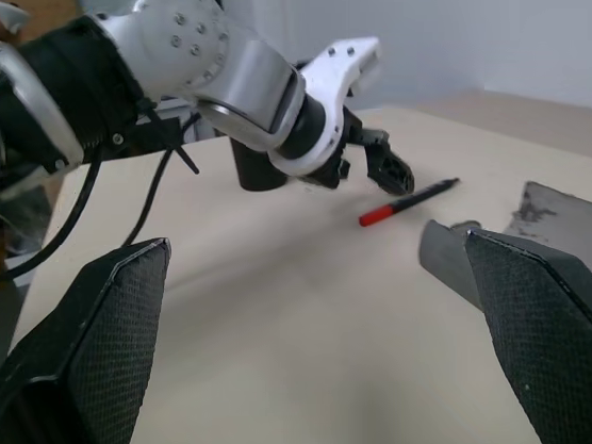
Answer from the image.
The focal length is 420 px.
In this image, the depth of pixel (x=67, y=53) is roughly 7.9 inches.
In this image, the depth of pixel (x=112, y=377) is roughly 2.6 inches.
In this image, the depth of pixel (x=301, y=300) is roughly 11.6 inches.
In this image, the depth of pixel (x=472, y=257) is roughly 4.0 inches.
